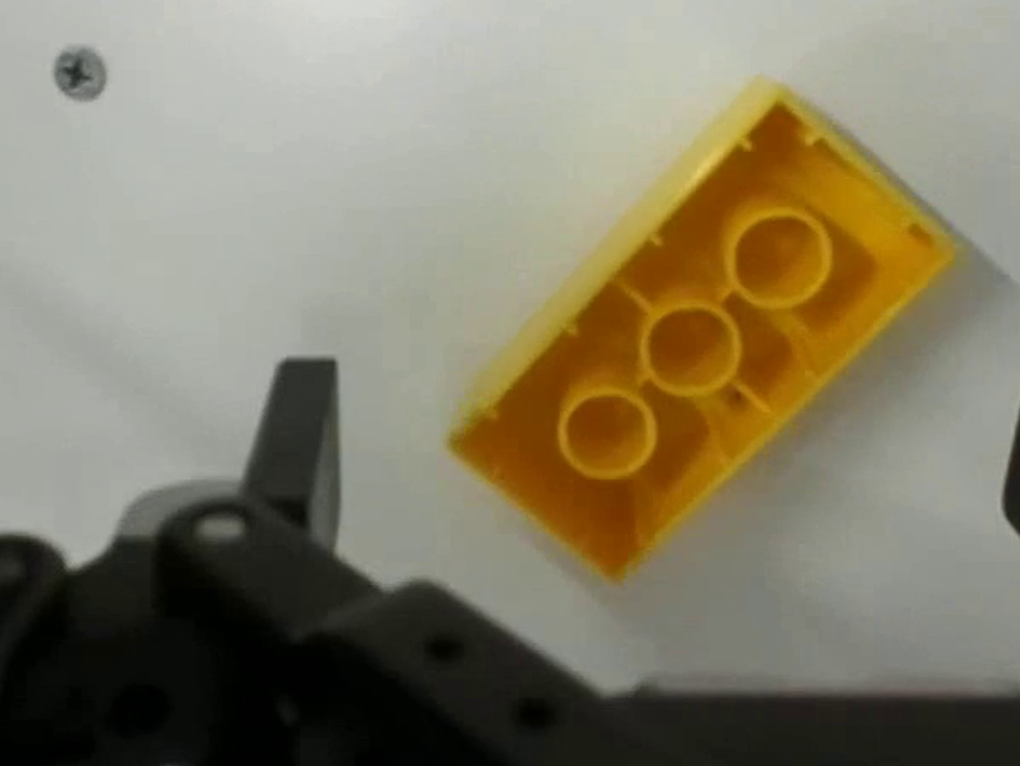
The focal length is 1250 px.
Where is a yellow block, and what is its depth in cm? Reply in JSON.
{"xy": [773, 249], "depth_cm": 16.1}
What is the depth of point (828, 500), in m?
0.19
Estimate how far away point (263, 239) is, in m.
0.19
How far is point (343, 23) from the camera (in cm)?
17.9
